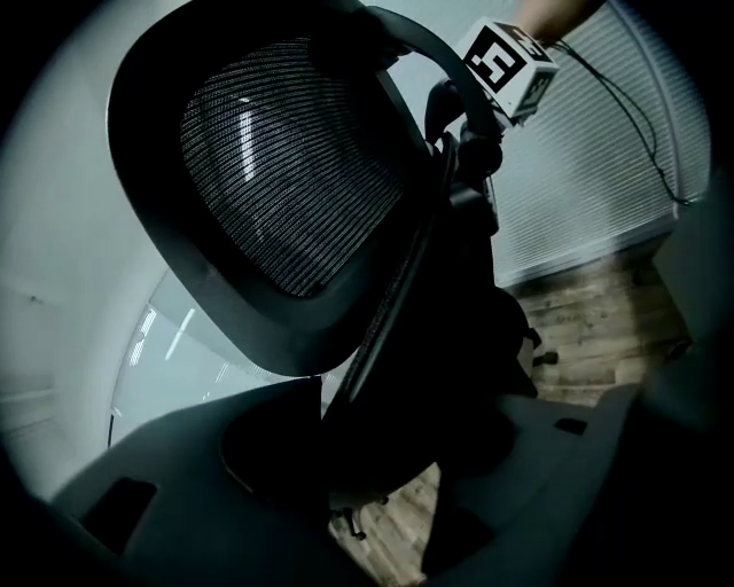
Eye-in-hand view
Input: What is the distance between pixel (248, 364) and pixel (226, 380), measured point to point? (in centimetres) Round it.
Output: 25 cm.
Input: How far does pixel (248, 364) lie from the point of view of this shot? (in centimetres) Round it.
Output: 129 cm.
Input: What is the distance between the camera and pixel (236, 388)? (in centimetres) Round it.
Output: 119 cm.
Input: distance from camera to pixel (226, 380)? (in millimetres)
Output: 1164 mm.
